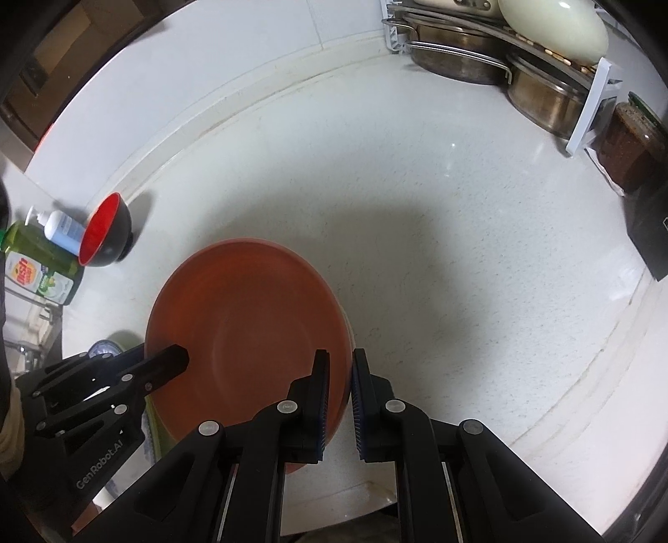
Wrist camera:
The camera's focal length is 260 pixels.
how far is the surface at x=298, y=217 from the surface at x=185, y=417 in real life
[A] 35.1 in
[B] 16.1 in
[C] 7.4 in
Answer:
C
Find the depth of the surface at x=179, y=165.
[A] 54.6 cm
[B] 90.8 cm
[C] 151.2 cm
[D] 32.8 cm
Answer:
D
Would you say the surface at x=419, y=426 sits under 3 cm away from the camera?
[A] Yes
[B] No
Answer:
B
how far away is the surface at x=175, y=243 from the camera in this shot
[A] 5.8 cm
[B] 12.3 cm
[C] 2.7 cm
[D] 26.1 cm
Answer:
D
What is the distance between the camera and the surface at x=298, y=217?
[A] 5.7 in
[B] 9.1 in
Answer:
B
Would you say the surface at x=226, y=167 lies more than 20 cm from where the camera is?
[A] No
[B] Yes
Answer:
B
